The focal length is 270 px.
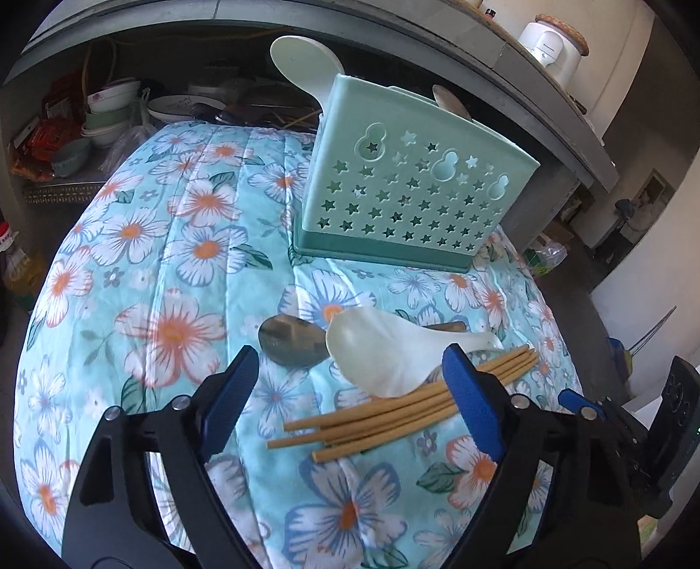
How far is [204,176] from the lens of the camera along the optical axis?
0.223 meters

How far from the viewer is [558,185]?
0.509 m

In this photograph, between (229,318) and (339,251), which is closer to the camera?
(229,318)

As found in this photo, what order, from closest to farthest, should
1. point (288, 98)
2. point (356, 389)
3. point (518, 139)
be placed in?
point (356, 389) < point (288, 98) < point (518, 139)

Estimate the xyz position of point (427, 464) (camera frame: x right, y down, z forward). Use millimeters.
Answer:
(47, 115, 132)

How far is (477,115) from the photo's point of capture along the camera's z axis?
64.0cm

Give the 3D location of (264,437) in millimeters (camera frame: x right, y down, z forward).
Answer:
(-45, 82, 117)

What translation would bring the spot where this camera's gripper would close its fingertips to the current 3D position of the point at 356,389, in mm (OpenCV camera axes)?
(3, 32, 22)

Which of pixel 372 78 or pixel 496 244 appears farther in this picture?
pixel 372 78

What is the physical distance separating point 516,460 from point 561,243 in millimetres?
1384

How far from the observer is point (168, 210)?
0.598 ft

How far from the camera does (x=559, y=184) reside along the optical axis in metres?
0.507

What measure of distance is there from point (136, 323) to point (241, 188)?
159 mm

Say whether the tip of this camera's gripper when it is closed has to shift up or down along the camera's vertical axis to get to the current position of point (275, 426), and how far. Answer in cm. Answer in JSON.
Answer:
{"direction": "down", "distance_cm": 4.4}

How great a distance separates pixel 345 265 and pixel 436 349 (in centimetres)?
9.5

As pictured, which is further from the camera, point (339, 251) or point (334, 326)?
point (339, 251)

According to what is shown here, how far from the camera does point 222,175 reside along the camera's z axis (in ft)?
0.765

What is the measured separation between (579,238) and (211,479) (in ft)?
15.678

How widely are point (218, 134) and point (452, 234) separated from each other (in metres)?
0.311

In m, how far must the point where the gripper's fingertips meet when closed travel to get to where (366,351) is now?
0.041

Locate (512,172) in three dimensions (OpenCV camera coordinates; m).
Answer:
(0.133, -0.087, 0.182)

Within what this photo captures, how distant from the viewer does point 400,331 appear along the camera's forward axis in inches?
7.46

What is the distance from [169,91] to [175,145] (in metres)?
0.577

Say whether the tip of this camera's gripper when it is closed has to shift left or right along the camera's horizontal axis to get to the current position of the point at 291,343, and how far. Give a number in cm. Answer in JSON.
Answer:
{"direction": "left", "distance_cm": 3.7}

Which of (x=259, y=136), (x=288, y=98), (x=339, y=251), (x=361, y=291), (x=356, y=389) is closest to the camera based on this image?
(x=356, y=389)

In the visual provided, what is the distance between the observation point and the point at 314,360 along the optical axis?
15.9 cm

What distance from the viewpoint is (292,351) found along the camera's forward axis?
0.511 ft
